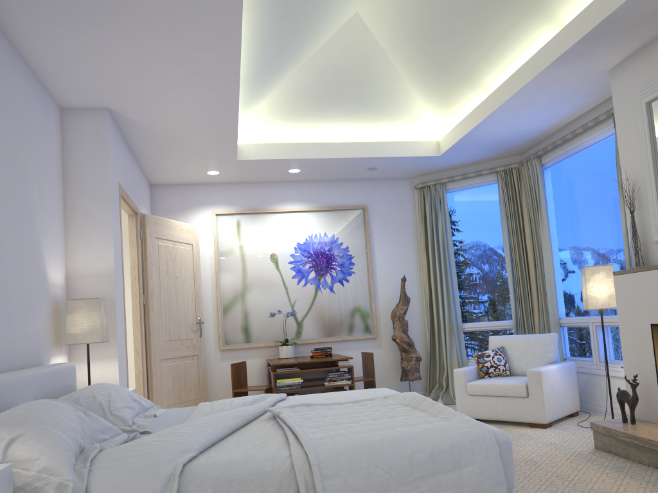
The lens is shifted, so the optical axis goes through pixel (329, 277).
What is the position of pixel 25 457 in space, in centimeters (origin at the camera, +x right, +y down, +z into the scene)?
(-89, 53, 166)

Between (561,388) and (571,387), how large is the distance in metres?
0.20

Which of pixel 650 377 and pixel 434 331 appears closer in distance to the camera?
pixel 650 377

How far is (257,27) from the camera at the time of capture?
12.1ft

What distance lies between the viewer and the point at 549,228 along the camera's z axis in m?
5.37

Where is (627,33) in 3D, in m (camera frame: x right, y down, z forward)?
(1.76, -1.44, 3.35)

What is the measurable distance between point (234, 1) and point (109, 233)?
181 centimetres

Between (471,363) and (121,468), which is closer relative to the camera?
(121,468)

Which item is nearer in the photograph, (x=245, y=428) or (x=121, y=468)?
(x=121, y=468)

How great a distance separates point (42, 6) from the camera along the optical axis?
2.66m

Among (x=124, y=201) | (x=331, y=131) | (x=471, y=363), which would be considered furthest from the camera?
(x=471, y=363)

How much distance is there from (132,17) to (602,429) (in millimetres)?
3555

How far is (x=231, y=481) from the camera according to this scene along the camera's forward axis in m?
1.81

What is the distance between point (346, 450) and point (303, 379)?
13.5 ft

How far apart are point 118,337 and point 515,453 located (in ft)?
8.93

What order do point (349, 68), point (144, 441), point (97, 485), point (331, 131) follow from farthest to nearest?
point (331, 131), point (349, 68), point (144, 441), point (97, 485)

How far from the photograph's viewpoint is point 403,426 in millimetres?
2058

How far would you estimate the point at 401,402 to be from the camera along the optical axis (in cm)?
252

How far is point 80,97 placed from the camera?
3696 millimetres

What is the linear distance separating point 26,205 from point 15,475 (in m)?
1.84

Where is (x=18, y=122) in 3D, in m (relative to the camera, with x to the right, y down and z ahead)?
(-1.64, -0.82, 3.01)

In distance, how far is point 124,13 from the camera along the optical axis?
2.77 m

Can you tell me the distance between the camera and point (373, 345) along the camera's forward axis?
6199 millimetres
